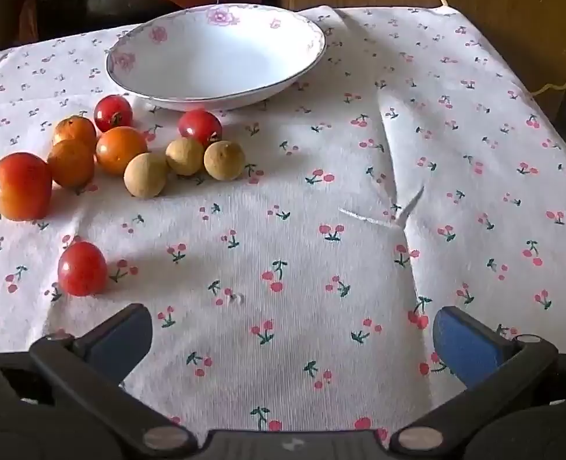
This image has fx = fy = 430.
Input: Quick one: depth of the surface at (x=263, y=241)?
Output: 24.1 centimeters
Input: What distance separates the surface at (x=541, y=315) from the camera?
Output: 20.1 centimeters
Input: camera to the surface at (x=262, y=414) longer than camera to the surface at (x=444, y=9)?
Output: no
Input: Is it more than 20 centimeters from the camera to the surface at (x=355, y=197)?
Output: yes
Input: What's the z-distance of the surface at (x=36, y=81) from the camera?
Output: 37.1 centimeters
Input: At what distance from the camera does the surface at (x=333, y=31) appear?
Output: 41.0 centimeters
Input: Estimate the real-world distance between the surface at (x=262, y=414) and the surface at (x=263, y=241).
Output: 9.8 centimeters
